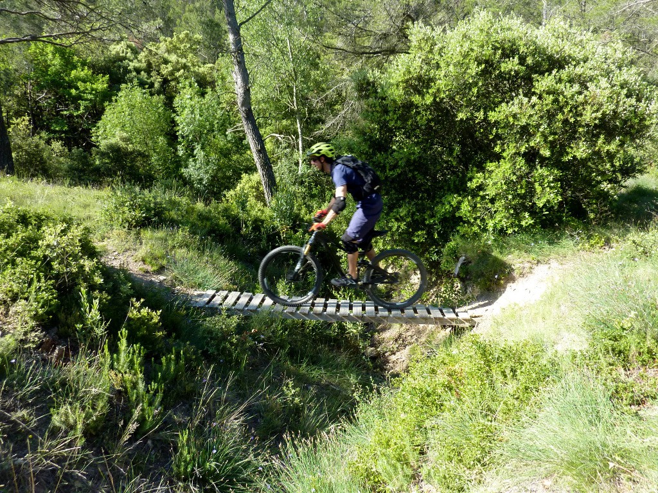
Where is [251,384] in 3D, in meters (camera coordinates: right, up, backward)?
(-1.01, -1.81, -4.62)

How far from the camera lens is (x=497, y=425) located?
2822mm

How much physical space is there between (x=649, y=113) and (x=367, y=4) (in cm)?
1031

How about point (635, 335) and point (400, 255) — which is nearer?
point (635, 335)

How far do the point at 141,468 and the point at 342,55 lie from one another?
14097 millimetres

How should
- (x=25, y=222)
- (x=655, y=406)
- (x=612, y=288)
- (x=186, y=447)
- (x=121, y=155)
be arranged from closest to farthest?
1. (x=655, y=406)
2. (x=186, y=447)
3. (x=612, y=288)
4. (x=25, y=222)
5. (x=121, y=155)

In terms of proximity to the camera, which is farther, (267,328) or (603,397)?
(267,328)

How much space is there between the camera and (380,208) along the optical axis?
16.6 ft

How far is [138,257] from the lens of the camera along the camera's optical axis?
6465 millimetres

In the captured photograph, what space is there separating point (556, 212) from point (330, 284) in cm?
477

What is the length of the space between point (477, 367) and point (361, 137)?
18.6ft

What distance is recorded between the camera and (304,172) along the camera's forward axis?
436 inches

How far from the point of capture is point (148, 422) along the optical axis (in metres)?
3.27

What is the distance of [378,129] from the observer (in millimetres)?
7629

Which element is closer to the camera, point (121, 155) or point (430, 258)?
point (430, 258)

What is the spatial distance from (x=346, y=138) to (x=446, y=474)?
6.79 meters

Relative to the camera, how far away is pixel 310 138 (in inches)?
601

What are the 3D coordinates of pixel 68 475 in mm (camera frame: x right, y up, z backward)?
(-2025, -1786, -2748)

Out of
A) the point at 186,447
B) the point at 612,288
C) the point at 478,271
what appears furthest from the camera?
the point at 478,271

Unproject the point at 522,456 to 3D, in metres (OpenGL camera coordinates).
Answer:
(1.39, -1.51, -2.54)

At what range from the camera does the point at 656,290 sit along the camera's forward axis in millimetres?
3617

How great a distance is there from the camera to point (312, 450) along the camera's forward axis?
11.3 feet

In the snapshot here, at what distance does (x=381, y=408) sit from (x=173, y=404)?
2298 mm
